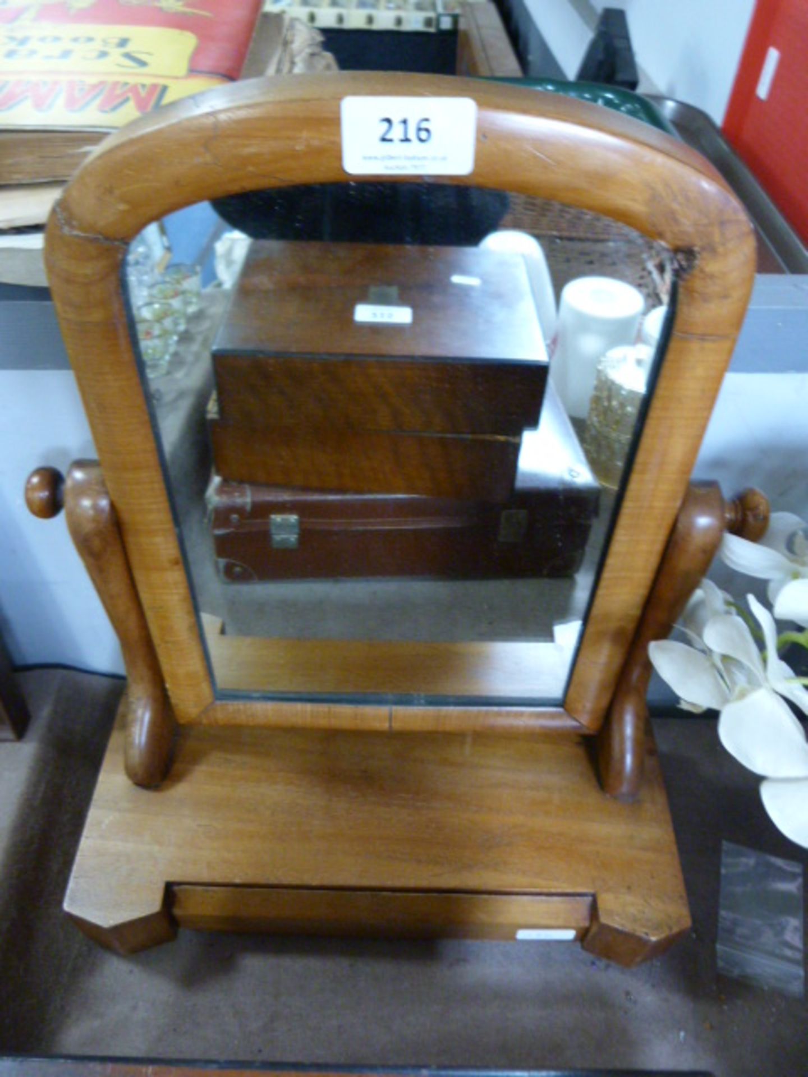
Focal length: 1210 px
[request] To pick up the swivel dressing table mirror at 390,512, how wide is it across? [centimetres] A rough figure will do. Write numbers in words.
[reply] forty-three centimetres
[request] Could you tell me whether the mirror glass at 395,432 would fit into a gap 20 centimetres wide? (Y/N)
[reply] N
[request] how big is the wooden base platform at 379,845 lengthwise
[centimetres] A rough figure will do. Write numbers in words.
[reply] forty centimetres
